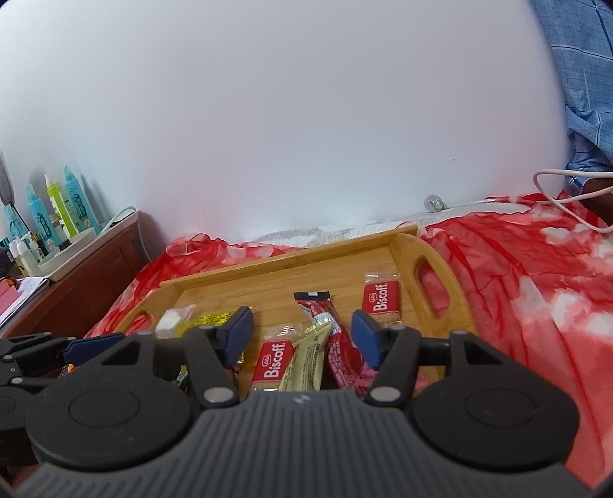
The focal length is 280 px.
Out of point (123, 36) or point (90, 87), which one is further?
point (90, 87)

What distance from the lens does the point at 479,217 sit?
377 millimetres

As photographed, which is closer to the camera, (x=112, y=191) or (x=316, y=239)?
(x=316, y=239)

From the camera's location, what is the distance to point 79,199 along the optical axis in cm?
57.7

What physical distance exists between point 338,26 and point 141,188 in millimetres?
562

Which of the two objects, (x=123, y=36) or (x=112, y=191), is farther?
(x=112, y=191)

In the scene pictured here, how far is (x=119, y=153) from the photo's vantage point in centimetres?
57.7

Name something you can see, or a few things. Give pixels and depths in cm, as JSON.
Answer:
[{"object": "red stick packet", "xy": [326, 318], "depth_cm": 23.1}, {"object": "pale sachet", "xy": [306, 360], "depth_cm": 19.3}, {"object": "red-and-white cloth", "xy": [517, 276], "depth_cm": 22.0}, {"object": "wooden tray", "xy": [290, 268], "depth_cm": 36.8}]

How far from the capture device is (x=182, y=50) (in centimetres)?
43.7

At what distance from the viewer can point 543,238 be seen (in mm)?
276

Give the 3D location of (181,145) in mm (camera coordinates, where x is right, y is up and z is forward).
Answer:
(-257, 208, 540)

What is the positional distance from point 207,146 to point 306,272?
0.35m

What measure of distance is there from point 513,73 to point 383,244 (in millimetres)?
404

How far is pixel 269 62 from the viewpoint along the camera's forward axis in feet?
1.41

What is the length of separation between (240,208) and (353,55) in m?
0.37

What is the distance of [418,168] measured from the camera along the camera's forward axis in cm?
46.6

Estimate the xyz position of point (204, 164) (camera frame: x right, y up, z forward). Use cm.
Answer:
(-20.5, 16.4, 55.3)

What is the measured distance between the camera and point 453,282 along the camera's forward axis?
20.5 cm
